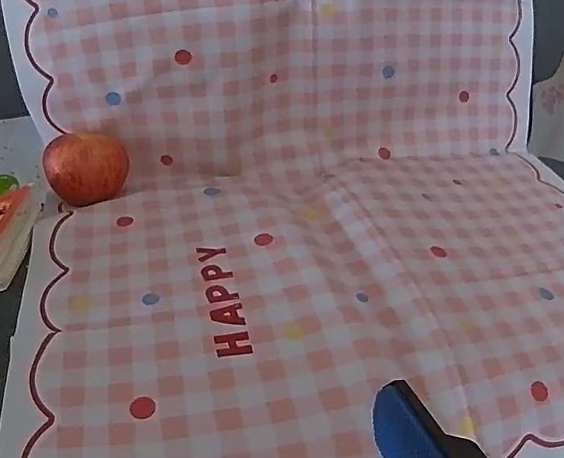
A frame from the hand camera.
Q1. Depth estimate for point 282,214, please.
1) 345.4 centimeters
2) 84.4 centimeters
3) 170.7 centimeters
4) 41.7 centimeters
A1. 4)

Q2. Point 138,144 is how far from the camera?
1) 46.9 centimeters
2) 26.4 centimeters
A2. 1)

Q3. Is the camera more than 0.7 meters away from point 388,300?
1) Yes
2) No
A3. 2)

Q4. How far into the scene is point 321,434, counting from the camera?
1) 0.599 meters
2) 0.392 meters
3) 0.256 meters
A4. 3)

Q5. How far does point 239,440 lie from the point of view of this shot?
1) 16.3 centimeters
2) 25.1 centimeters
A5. 2)

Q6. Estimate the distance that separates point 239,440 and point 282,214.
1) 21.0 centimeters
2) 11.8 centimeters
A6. 1)

